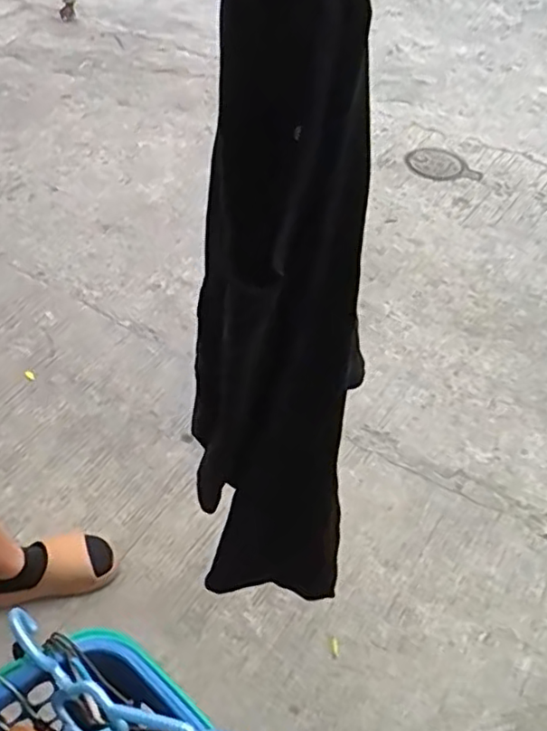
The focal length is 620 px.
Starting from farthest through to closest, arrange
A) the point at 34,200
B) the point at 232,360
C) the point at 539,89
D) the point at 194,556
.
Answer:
the point at 539,89
the point at 34,200
the point at 194,556
the point at 232,360

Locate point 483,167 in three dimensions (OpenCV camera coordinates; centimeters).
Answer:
(70.4, -66.7, 212.6)

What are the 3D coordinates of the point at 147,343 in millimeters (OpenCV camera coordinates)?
(-294, -51, 1428)

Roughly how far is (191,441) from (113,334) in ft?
1.19

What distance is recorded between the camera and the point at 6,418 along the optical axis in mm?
1268

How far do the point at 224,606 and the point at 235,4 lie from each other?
3.034ft

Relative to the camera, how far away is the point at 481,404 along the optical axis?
4.665 feet

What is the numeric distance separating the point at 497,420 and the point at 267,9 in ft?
3.92

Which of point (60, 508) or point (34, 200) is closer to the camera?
point (60, 508)

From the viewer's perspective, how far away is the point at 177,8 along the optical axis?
2.38m

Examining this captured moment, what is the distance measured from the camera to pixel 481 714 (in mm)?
974

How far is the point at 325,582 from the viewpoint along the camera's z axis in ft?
2.52

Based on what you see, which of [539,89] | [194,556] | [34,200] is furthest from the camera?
[539,89]

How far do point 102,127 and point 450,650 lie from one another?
1742mm

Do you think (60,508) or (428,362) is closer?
(60,508)

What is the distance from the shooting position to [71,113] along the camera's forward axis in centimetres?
198.0

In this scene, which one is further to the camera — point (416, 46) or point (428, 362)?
point (416, 46)

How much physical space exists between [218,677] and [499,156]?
186.0 cm

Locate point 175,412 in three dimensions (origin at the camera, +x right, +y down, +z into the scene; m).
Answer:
(-0.206, 0.098, 1.289)

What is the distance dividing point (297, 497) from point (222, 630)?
0.43m

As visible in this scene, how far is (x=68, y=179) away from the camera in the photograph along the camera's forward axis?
5.846 ft

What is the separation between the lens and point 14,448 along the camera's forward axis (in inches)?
48.02

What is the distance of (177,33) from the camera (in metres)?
2.32
